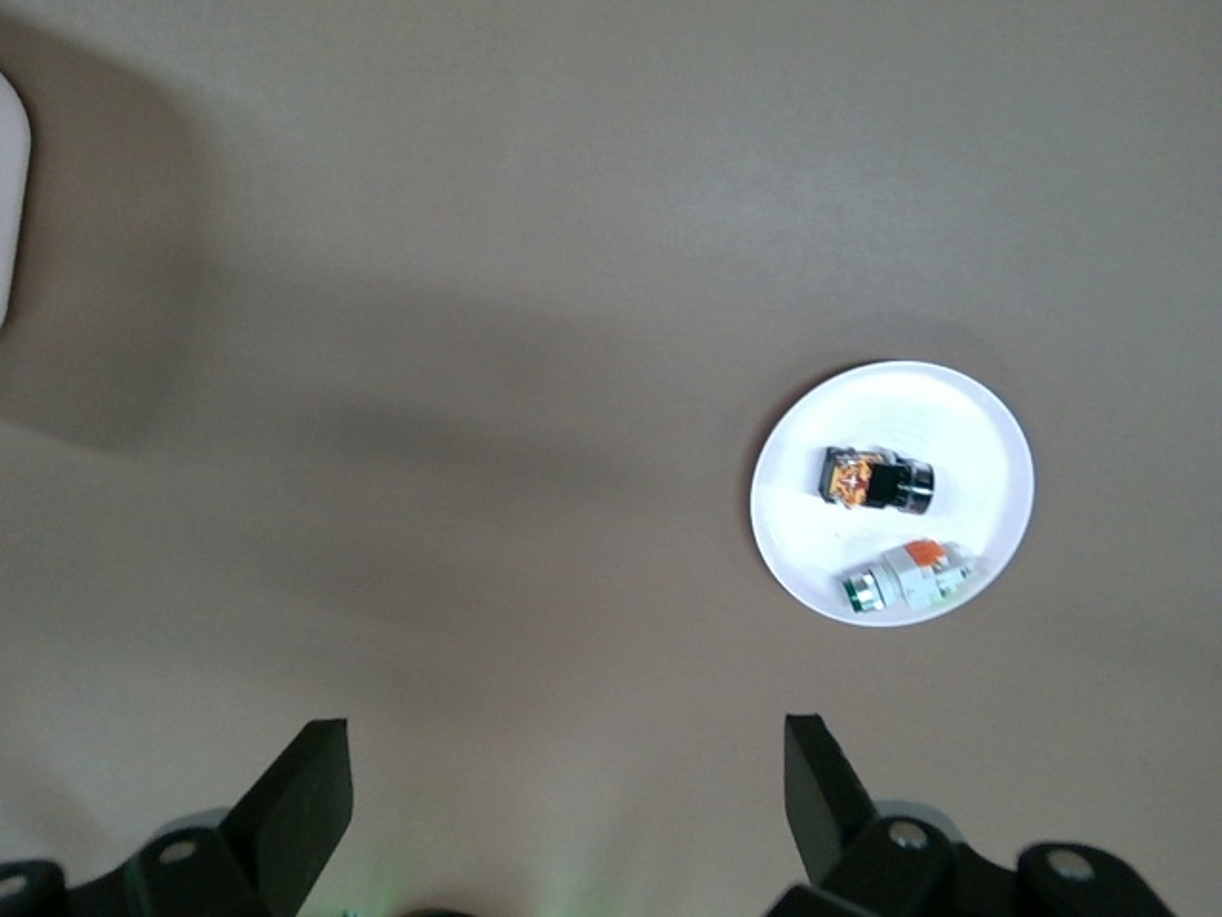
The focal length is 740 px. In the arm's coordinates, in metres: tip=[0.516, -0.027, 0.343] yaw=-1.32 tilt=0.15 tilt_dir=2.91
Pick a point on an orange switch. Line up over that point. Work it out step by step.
Orange switch: pixel (879, 480)
Where the gripper would land: (630, 420)
Gap right in the picture ~ 0.161 m
Gap up in the picture ~ -0.033 m
Picture right, in the arm's axes = (cos(yaw), sin(yaw)) = (cos(-1.32), sin(-1.32)) = (0.248, -0.969)
Picture up, in the arm's axes = (-sin(yaw), cos(yaw)) = (0.969, 0.248)
Move = gap right * picture right + gap up * picture up = 0.161 * (0.248, -0.969) + (-0.033) * (0.969, 0.248) = (0.008, -0.164) m
Goal = tip + move = (0.516, -0.027) + (0.008, -0.164) = (0.524, -0.191) m
Distance to move = sqrt(0.008**2 + (-0.164)**2) = 0.164 m
Lined up already (within 0.02 m)? 0.164 >= 0.02, so no
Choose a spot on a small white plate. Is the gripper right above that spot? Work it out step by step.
Small white plate: pixel (955, 430)
Where the gripper would land: (630, 420)
Gap right in the picture ~ 0.215 m
Gap up in the picture ~ -0.006 m
Picture right, in the arm's axes = (cos(yaw), sin(yaw)) = (cos(-1.32), sin(-1.32)) = (0.248, -0.969)
Picture up, in the arm's axes = (-sin(yaw), cos(yaw)) = (0.969, 0.248)
Move = gap right * picture right + gap up * picture up = 0.215 * (0.248, -0.969) + (-0.006) * (0.969, 0.248) = (0.048, -0.210) m
Goal = tip + move = (0.516, -0.027) + (0.048, -0.210) = (0.564, -0.237) m
Distance to move = sqrt(0.048**2 + (-0.210)**2) = 0.215 m
Lined up (within 0.02 m)? 0.215 >= 0.02, so no
